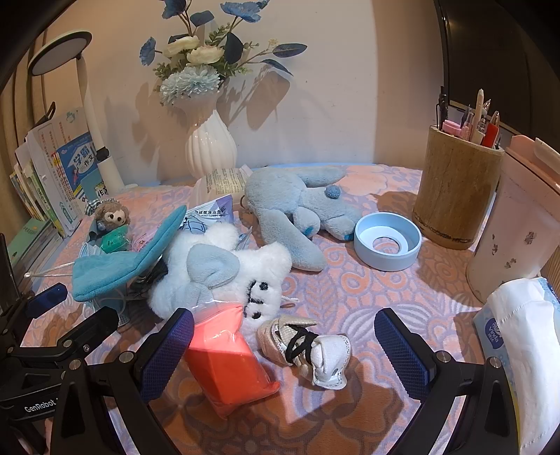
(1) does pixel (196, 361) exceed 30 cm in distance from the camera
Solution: Nope.
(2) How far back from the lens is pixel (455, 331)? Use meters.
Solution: 0.120 m.
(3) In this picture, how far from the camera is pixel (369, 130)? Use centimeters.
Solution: 35.4 cm.
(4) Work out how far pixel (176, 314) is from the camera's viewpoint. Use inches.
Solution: 3.7 in.
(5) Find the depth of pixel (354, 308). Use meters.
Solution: 0.157 m.
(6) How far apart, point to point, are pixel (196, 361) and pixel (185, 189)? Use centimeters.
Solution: 31.7 cm.
